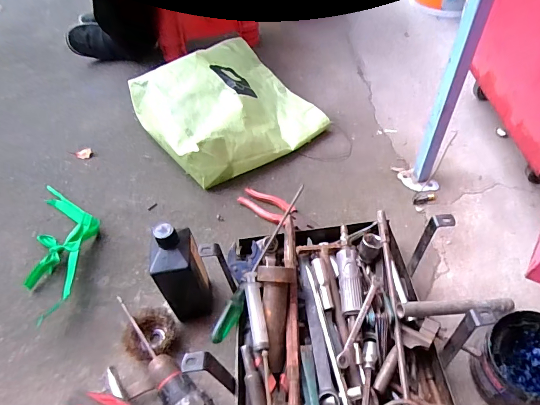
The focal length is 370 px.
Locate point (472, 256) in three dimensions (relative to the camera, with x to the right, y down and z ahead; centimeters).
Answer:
(35.5, 9.4, 62.3)

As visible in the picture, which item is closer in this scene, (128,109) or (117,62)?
(128,109)

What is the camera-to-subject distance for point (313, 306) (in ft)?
1.739

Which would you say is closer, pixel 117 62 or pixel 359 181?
pixel 359 181

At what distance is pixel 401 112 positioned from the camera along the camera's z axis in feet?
2.816

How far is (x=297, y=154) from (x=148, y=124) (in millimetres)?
323

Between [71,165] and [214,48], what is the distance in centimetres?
39.3

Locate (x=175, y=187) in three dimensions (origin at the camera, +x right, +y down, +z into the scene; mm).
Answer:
(-190, -31, 761)

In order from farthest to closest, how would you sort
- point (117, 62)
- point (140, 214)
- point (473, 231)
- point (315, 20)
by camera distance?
point (315, 20) → point (117, 62) → point (140, 214) → point (473, 231)

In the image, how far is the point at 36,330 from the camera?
0.582 metres

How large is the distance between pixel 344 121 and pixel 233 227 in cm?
37.5

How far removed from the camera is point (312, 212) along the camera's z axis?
2.340 ft

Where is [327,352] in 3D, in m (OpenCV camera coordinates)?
(0.078, 0.200, 0.488)

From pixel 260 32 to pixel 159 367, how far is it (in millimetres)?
917

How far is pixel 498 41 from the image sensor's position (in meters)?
0.657

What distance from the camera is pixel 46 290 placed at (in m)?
0.623

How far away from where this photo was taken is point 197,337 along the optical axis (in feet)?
1.898

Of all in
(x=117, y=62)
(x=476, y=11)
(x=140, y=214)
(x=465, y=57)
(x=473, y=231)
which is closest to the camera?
(x=476, y=11)

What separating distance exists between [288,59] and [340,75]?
0.151 meters

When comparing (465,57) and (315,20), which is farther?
(315,20)

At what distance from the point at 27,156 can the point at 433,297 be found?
0.832 m

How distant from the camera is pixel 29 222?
694 mm

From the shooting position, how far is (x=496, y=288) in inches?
22.90
